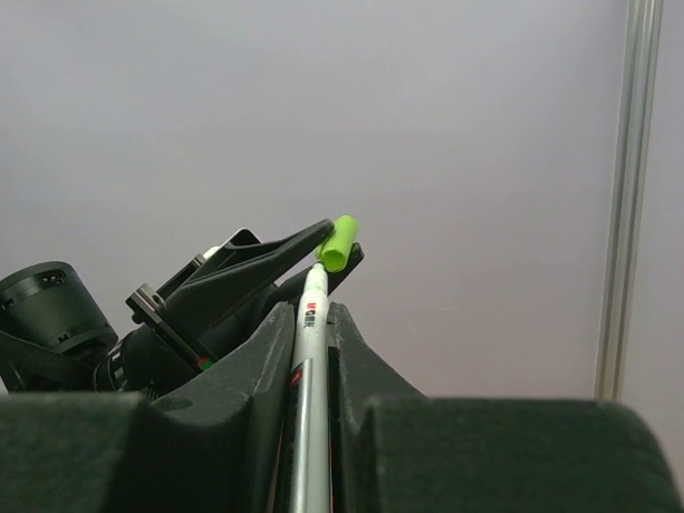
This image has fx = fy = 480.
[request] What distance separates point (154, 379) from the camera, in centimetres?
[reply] 24.1 cm
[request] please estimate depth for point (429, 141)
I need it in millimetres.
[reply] 692 mm
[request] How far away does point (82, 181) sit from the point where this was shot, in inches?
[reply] 23.2 in
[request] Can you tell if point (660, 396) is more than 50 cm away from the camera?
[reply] yep
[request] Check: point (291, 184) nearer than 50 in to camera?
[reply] yep
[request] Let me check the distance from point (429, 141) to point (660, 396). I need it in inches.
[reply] 20.9 in
